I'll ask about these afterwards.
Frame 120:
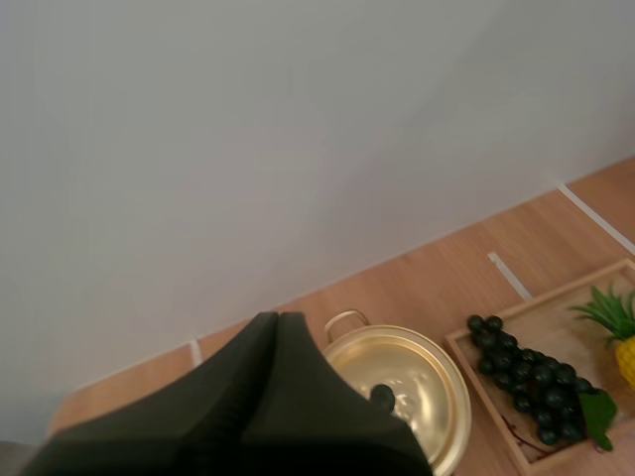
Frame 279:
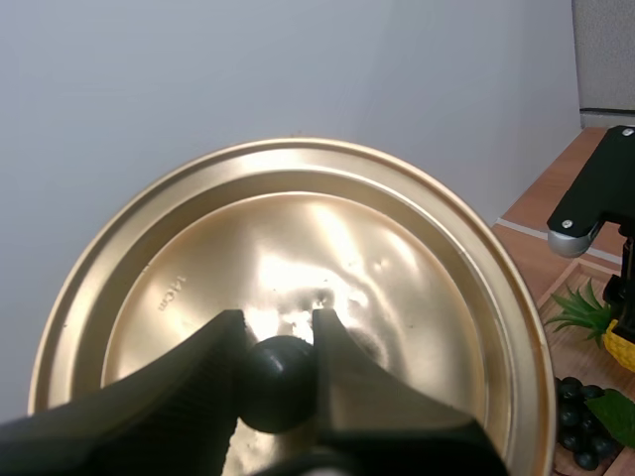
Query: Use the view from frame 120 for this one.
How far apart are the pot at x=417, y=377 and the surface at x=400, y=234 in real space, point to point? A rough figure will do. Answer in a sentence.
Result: The Euclidean distance from the pot at x=417, y=377 to the surface at x=400, y=234 measures 0.21m.
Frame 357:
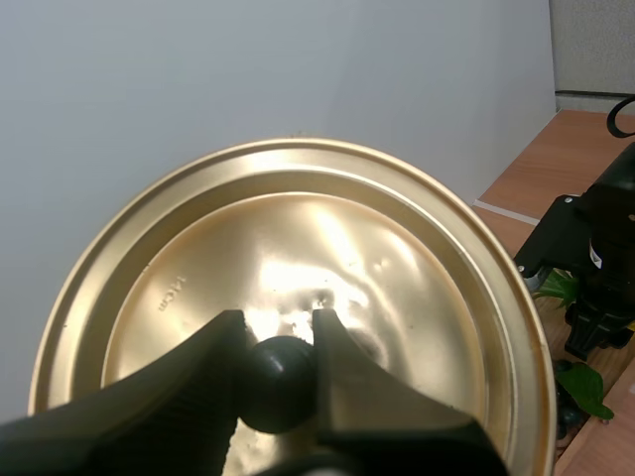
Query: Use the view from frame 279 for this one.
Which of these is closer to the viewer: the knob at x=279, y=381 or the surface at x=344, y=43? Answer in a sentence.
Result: Between the knob at x=279, y=381 and the surface at x=344, y=43, the one closer to the camera is the knob at x=279, y=381.
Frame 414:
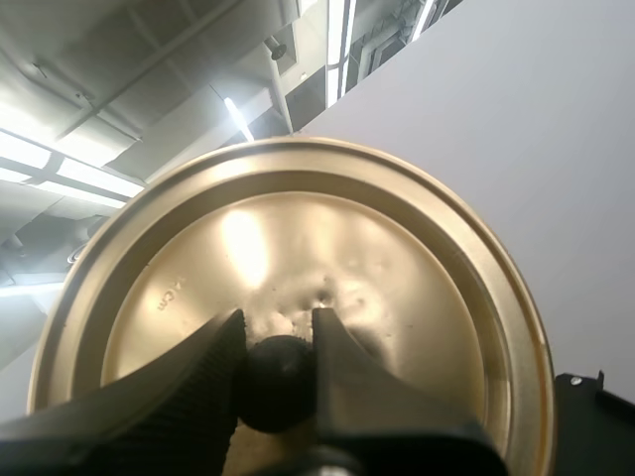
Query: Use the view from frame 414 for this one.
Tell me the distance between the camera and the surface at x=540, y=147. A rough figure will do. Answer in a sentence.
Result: The scene depth at the surface at x=540, y=147 is 0.44m.
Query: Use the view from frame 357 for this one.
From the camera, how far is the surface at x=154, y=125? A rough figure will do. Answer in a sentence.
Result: The z-distance from the camera to the surface at x=154, y=125 is 0.33m.
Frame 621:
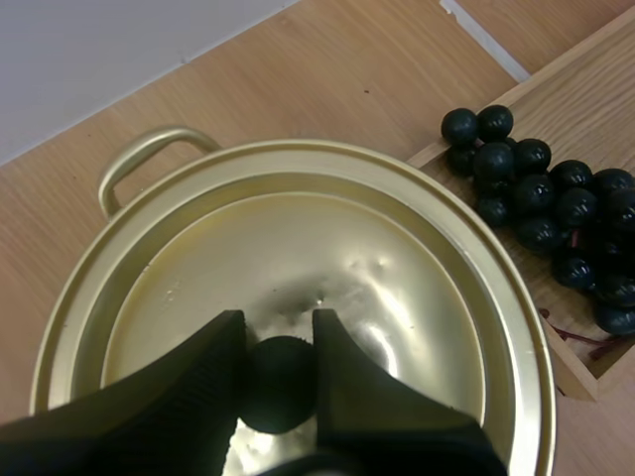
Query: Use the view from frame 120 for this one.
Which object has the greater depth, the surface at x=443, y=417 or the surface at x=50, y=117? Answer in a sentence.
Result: Between the surface at x=50, y=117 and the surface at x=443, y=417, the one that lies farther from the camera is the surface at x=443, y=417.
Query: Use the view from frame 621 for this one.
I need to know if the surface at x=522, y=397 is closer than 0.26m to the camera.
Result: Yes
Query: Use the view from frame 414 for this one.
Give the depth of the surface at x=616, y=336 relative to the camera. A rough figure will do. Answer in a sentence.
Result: The distance from the camera to the surface at x=616, y=336 is 0.45m.
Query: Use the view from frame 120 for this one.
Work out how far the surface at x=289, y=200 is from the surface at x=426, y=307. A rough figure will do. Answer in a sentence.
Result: The distance separating the surface at x=289, y=200 and the surface at x=426, y=307 is roughly 0.25m.
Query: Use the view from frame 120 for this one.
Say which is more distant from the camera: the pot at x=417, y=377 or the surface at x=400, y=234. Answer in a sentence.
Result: Of the pot at x=417, y=377 and the surface at x=400, y=234, the one farther from the camera is the surface at x=400, y=234.
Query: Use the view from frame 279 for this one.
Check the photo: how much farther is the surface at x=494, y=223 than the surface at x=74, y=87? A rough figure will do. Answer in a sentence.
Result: The depth of the surface at x=494, y=223 minus the depth of the surface at x=74, y=87 comes out to 0.38m.
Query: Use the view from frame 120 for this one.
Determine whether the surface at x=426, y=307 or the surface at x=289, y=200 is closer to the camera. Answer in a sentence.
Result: Checking the surface at x=426, y=307 against the surface at x=289, y=200, the one with less depth is the surface at x=289, y=200.
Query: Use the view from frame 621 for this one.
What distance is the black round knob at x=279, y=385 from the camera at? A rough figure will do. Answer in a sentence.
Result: The range from the camera to the black round knob at x=279, y=385 is 0.11m.
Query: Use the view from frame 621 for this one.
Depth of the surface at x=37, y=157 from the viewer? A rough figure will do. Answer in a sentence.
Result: The surface at x=37, y=157 is at a depth of 0.24m.
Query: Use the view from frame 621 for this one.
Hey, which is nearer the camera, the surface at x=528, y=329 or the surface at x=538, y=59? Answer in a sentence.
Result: Comparing how far the surface at x=528, y=329 and the surface at x=538, y=59 are from the camera, the nearer is the surface at x=528, y=329.
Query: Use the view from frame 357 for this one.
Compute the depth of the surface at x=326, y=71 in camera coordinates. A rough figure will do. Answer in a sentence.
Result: The range from the camera to the surface at x=326, y=71 is 0.41m.
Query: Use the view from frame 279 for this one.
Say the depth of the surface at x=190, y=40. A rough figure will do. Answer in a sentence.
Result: The estimated depth of the surface at x=190, y=40 from the camera is 0.31m.
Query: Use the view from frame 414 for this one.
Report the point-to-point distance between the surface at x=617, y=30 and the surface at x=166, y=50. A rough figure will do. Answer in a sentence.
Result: From the surface at x=617, y=30 to the surface at x=166, y=50 it is 2.20m.
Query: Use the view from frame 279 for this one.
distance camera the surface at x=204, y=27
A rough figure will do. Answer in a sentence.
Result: The camera is separated from the surface at x=204, y=27 by 0.31m.
